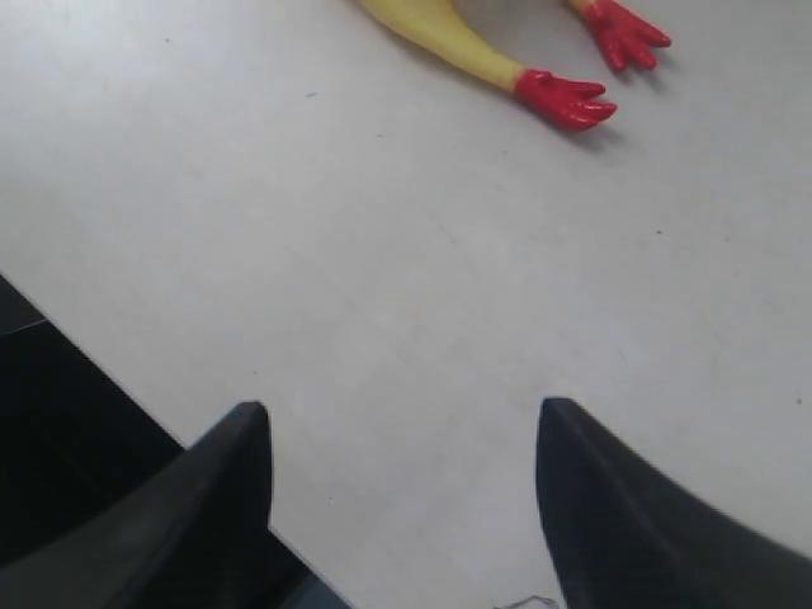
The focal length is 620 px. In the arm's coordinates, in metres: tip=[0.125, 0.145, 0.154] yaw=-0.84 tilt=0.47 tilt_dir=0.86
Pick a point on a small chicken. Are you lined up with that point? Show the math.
Small chicken: pixel (433, 24)
Where the gripper would land: (418, 386)
Gap right in the image ~ 0.003 m
Gap up in the image ~ 0.172 m
Image right, in the arm's axes = (cos(yaw), sin(yaw)) = (cos(-0.84), sin(-0.84)) = (0.667, -0.745)
Image up, in the arm's axes = (-sin(yaw), cos(yaw)) = (0.745, 0.667)
Move = gap right * image right + gap up * image up = 0.003 * (0.667, -0.745) + 0.172 * (0.745, 0.667) = (0.130, 0.112) m
New position = tip + move = (0.125, 0.145) + (0.130, 0.112) = (0.255, 0.257) m
Length of the move = sqrt(0.130**2 + 0.112**2) = 0.172 m
Lined up (within 0.02 m)? 0.172 >= 0.02, so no
